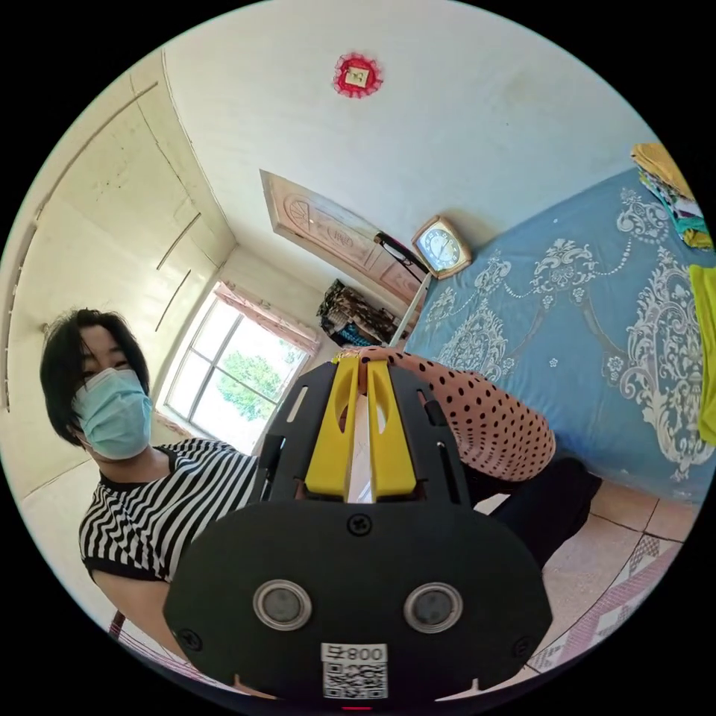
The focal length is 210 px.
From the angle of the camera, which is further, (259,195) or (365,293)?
(365,293)

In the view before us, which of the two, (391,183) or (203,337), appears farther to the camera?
(203,337)

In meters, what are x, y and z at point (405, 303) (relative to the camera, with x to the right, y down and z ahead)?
(0.626, -0.822, 2.639)

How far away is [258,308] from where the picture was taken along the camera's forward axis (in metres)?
3.300

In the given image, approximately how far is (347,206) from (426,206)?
71.2 centimetres

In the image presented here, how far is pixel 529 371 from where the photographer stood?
1.573 feet

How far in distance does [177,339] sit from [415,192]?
14.149ft

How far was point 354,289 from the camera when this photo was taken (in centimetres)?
284.0

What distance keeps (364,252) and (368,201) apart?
0.787 m

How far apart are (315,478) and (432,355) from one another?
105.9 cm

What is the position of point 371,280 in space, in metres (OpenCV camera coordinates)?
(0.180, -1.103, 2.563)

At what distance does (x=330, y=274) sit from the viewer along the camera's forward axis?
110.41 inches

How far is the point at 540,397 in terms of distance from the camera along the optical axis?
16.04 inches

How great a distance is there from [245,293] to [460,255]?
345.5 cm

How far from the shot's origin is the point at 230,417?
11.671 feet

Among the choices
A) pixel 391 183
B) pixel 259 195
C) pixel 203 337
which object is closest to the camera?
pixel 391 183

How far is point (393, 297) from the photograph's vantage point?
2645 mm

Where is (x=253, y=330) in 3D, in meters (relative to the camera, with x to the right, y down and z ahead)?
(-1.898, -0.636, 3.515)

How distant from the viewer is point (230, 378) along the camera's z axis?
3532mm

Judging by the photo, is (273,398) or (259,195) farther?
(273,398)

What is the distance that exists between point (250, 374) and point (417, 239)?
348.4cm

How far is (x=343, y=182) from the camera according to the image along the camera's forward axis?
3.844ft

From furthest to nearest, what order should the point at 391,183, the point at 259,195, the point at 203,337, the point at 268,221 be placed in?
the point at 203,337 > the point at 268,221 > the point at 259,195 > the point at 391,183
